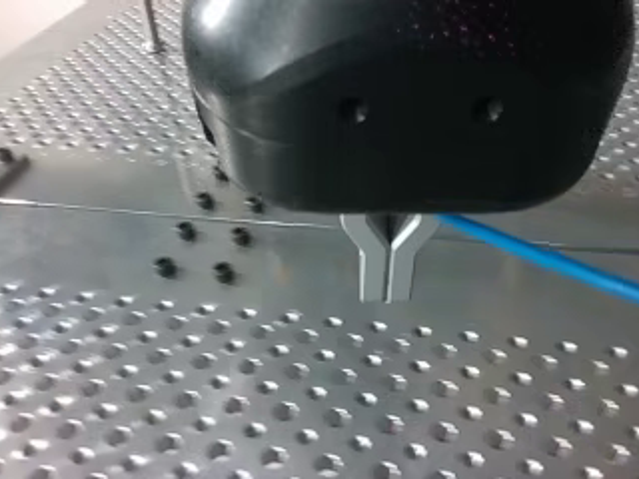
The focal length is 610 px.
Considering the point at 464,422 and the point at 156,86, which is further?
the point at 156,86

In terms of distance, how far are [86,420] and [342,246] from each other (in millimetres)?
144

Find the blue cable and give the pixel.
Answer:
(598,280)

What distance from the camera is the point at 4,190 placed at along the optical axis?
37.3 centimetres

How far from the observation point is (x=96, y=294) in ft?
0.965

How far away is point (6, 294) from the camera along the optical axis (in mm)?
297

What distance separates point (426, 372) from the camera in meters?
0.245

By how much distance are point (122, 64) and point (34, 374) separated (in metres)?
0.340

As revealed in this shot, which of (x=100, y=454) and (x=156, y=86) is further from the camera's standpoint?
(x=156, y=86)

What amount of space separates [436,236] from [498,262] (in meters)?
0.036

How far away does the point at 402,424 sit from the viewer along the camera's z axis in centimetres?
22.6

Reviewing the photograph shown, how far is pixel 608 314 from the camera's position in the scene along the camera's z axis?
265 mm

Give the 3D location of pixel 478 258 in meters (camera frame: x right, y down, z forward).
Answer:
(0.079, 0.009, 0.301)

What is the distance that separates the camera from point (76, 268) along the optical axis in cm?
31.1

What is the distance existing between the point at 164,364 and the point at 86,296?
0.066 m

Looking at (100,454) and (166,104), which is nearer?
(100,454)

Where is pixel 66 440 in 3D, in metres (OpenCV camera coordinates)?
(-0.094, 0.075, 0.229)

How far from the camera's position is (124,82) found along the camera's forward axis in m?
0.494
